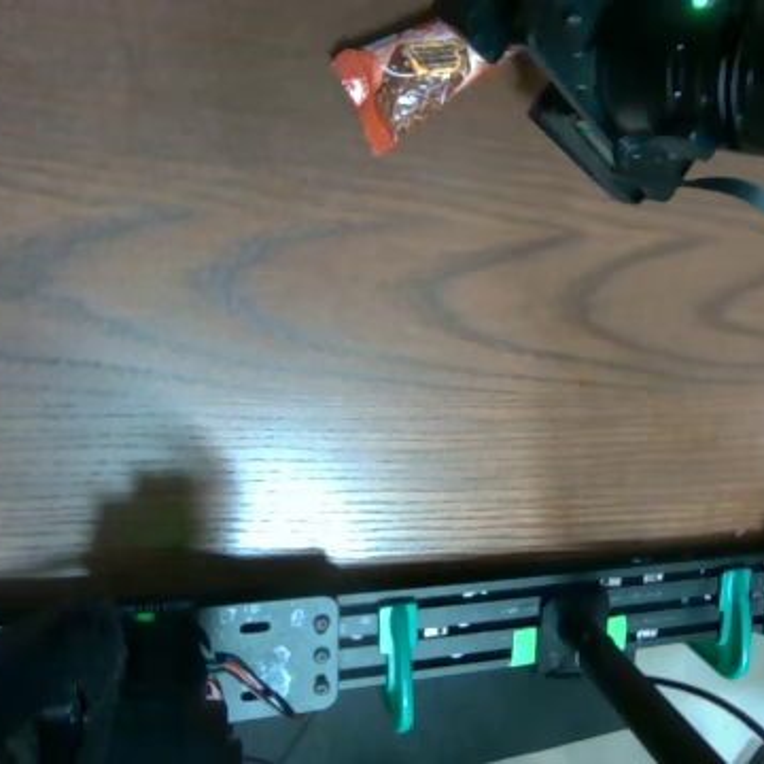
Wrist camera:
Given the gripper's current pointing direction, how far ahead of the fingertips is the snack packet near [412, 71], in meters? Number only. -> 0.311
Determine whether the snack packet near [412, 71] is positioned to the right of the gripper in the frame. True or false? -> false
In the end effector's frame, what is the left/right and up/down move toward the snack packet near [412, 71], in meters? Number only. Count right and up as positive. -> (-0.018, 0.061)
